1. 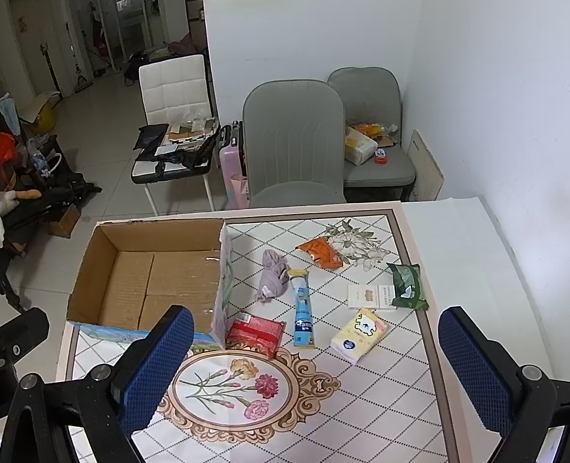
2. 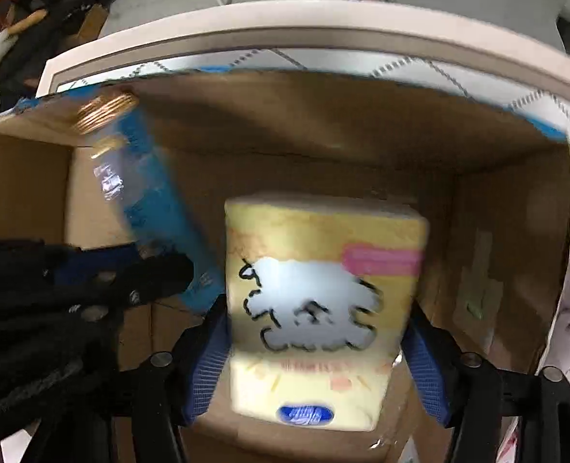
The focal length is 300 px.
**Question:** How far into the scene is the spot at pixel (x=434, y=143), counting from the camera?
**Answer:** 0.099 m

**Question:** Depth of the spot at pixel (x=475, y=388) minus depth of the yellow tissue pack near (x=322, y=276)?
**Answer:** -0.036 m

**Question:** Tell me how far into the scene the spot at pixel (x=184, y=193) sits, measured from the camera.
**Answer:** 0.190 m

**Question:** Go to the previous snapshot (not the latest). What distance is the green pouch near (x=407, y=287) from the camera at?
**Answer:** 0.570 m

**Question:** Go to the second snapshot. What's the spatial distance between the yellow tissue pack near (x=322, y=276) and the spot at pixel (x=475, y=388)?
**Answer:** 0.059 m

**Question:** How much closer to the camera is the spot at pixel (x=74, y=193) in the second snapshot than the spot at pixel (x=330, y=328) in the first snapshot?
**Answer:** 0.349 m

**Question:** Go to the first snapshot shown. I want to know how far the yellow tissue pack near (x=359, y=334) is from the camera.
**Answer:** 0.510 m

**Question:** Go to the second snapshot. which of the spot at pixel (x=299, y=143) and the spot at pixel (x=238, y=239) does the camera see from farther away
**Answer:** the spot at pixel (x=299, y=143)

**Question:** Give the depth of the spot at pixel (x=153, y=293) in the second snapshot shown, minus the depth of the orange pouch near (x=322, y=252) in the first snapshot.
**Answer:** -0.521 m

